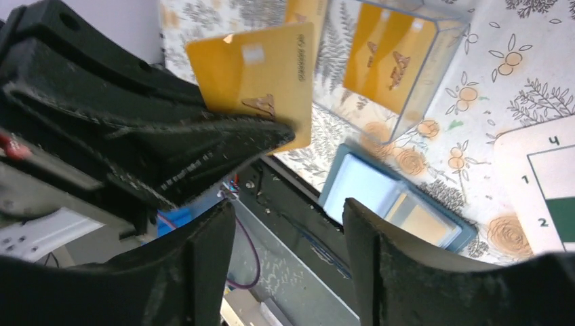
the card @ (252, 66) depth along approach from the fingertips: 1.5 in
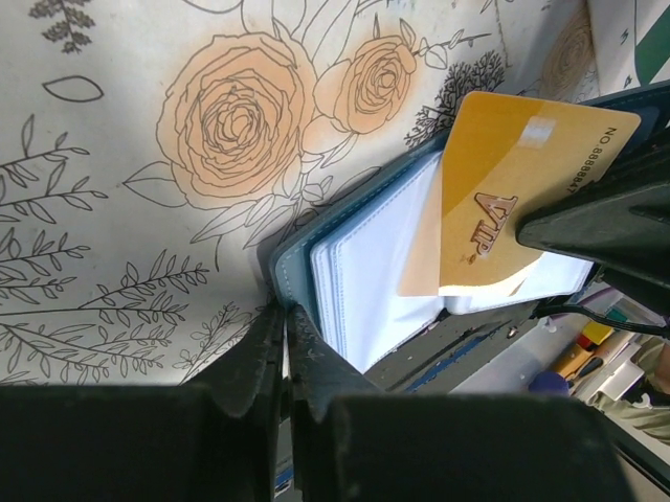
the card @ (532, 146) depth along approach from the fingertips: 1.4 in
